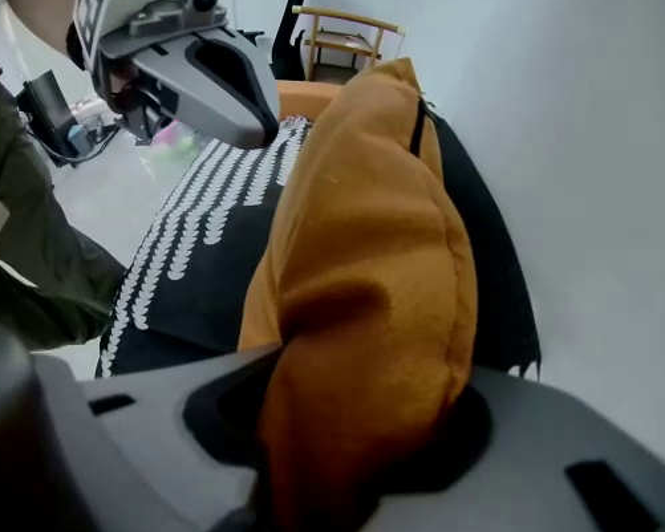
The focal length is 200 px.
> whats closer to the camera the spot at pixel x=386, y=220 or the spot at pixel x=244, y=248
The spot at pixel x=386, y=220 is nearer the lens.
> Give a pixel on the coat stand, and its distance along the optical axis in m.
This photo doesn't show any coat stand.
